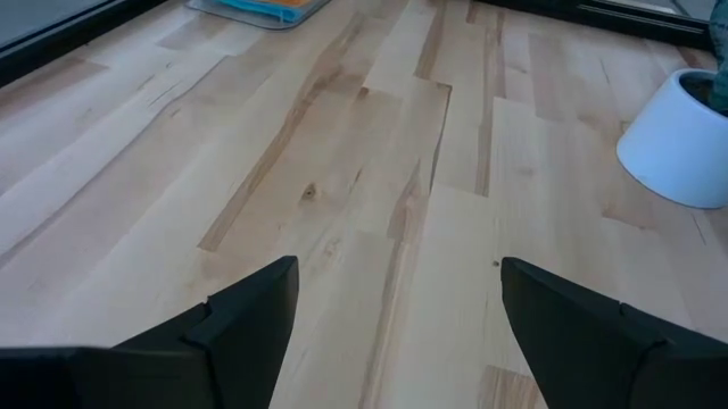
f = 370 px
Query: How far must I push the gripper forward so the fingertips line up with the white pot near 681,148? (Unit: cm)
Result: about 19.1 cm
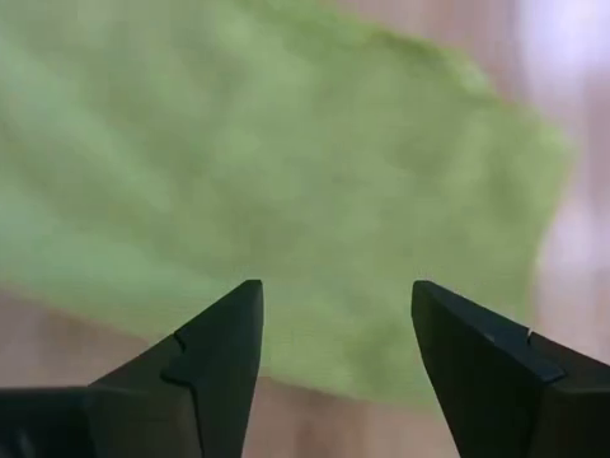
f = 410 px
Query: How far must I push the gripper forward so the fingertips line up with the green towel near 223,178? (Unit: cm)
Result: about 6.2 cm
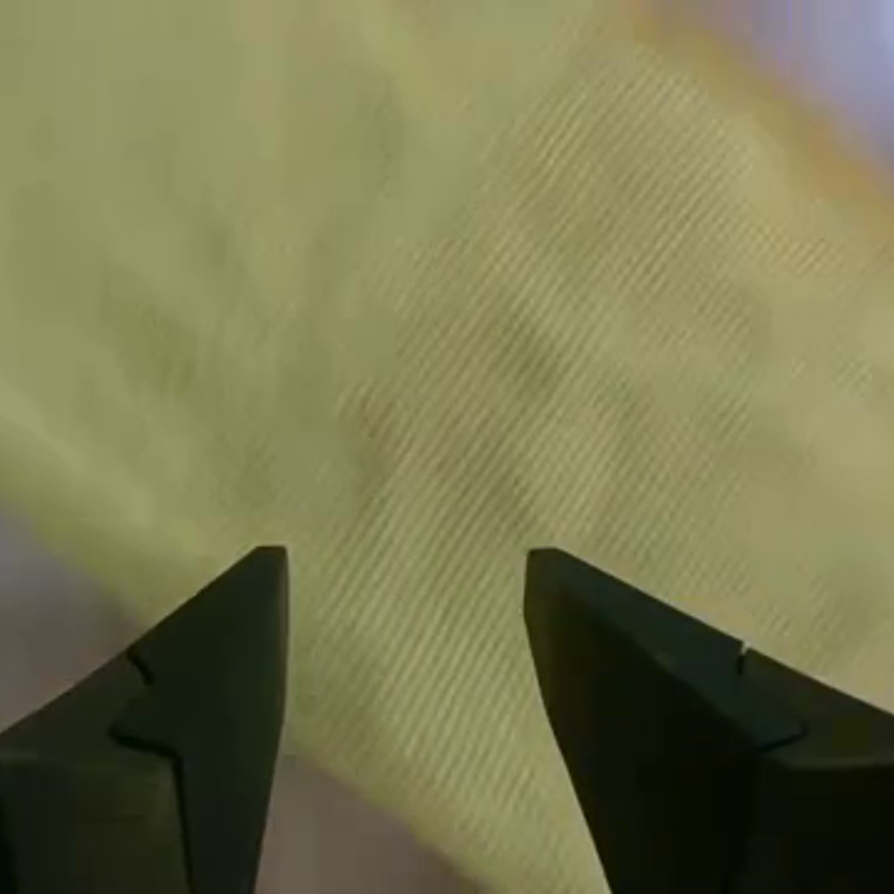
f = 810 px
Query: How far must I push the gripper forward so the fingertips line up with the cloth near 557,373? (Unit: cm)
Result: about 4.7 cm
